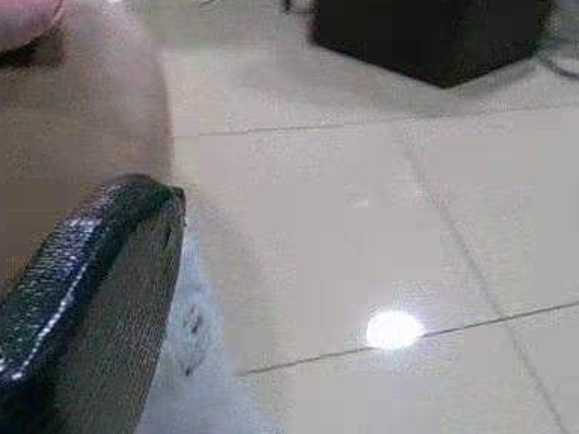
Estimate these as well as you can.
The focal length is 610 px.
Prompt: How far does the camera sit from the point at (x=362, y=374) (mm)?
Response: approximately 881 millimeters

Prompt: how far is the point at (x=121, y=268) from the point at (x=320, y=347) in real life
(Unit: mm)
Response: approximately 848 millimeters

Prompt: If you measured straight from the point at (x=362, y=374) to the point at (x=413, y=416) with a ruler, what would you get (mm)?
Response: approximately 89 millimeters

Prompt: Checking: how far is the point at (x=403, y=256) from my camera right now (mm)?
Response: approximately 1012 millimeters

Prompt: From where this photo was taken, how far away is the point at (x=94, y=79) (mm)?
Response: approximately 691 millimeters

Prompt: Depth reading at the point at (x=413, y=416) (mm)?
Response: approximately 844 millimeters

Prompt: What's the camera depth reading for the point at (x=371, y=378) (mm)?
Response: approximately 877 millimeters

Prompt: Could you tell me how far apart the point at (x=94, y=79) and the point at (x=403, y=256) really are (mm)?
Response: approximately 562 millimeters

